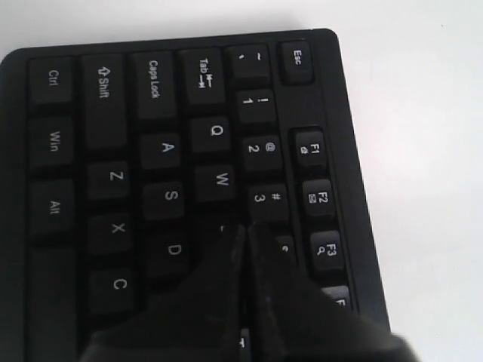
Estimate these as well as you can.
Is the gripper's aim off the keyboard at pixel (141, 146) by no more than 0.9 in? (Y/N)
N
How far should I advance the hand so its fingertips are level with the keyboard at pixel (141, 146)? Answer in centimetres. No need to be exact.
Estimated 3 cm.
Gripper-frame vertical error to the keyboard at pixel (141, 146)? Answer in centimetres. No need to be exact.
It's 3 cm up in the gripper's frame.
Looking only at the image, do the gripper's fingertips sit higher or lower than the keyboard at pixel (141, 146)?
The gripper's fingertips are lower in the image.
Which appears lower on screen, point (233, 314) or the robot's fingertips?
Point (233, 314) is lower in the image.
